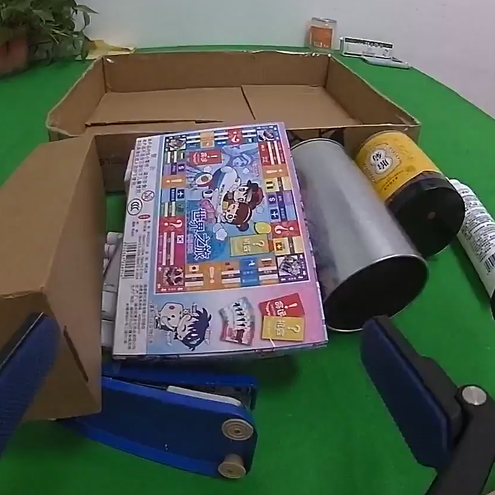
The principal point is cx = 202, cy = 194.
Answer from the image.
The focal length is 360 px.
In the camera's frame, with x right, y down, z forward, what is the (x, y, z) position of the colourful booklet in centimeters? (0.6, 4.1, 23.2)
